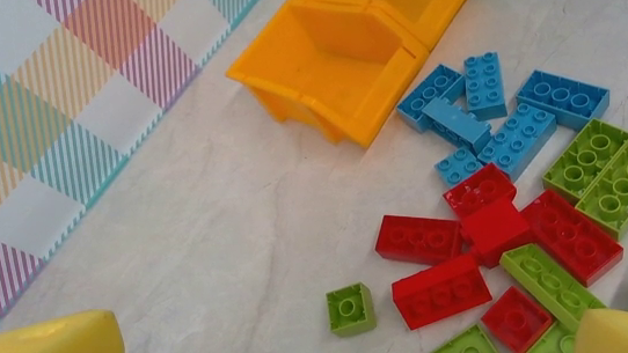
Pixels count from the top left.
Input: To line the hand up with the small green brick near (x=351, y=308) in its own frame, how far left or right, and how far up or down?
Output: right by 0.2 in, down by 7.6 in
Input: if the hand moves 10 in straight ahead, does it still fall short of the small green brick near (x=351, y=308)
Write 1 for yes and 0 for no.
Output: 0
